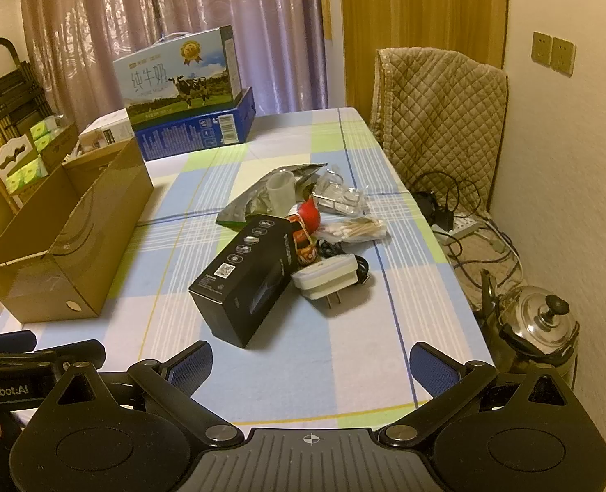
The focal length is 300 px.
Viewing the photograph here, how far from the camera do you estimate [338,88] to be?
0.98 metres

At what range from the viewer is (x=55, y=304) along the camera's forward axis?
0.33m

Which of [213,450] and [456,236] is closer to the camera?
[213,450]

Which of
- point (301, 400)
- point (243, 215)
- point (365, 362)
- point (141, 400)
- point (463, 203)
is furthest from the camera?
point (463, 203)

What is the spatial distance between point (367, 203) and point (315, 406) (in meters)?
0.32

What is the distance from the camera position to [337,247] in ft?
1.25

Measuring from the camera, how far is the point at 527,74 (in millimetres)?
578

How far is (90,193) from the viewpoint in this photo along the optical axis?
365 mm

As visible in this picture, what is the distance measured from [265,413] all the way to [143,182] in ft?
1.64

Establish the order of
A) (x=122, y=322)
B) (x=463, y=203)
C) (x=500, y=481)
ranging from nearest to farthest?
(x=500, y=481), (x=122, y=322), (x=463, y=203)

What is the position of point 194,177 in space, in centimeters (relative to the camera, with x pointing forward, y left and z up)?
(60.4, 22.4, 14.4)

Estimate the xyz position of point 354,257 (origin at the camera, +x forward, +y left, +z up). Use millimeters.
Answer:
(348, -59, -12)

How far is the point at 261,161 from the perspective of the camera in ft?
2.03

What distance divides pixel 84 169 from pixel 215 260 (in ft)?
1.59

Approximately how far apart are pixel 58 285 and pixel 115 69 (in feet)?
1.75

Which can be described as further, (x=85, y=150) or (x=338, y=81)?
(x=338, y=81)

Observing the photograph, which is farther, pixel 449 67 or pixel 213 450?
pixel 449 67

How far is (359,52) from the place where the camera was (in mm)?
712

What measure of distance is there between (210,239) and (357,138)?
0.41 meters

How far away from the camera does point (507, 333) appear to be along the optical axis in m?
0.42

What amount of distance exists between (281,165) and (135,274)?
34.4 centimetres

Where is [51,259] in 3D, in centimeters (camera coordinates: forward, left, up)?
(27.6, 30.1, -0.9)

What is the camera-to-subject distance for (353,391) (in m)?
0.26
